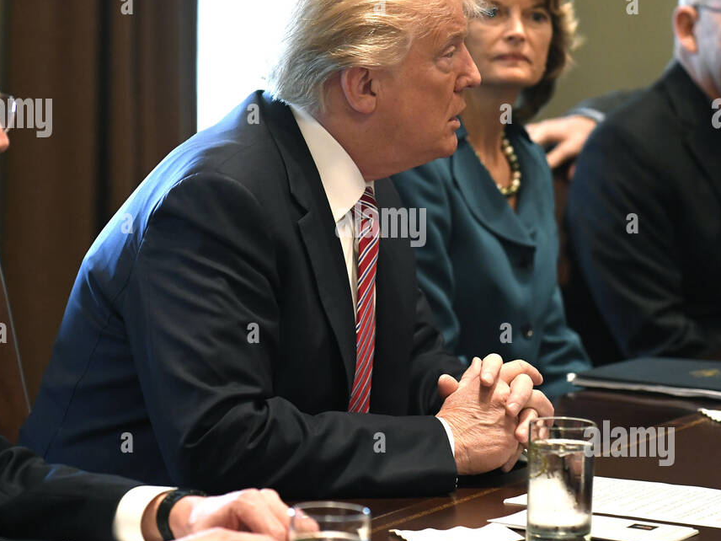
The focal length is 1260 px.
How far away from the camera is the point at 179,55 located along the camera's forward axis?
11.5 feet

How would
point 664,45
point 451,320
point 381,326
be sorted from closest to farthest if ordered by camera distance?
point 381,326
point 451,320
point 664,45

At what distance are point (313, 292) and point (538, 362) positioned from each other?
1.27 metres

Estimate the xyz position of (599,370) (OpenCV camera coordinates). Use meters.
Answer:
(0.47, 0.19, 2.45)

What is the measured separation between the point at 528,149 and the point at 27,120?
1.29m

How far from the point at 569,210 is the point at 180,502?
7.09 feet

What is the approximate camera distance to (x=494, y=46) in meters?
3.12

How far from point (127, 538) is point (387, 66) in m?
0.88

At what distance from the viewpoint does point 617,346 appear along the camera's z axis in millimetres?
3408

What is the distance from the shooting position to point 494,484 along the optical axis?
1710 mm

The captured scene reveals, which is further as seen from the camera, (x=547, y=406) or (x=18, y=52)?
(x=18, y=52)

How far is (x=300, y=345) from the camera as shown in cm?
188

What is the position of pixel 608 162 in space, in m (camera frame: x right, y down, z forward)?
(0.68, -0.30, 3.42)

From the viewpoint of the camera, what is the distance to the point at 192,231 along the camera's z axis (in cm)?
179

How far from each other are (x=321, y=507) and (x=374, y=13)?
0.98m

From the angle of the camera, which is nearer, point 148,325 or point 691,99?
point 148,325

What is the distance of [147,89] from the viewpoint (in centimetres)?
344

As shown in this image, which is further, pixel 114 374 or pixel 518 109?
pixel 518 109

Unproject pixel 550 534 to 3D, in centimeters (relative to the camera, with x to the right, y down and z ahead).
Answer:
(21, 29, 136)

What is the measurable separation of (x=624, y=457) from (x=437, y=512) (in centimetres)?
40

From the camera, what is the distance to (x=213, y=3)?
3963 mm

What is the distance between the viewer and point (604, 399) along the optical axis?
2283mm

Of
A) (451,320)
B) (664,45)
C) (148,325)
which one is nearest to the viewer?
(148,325)
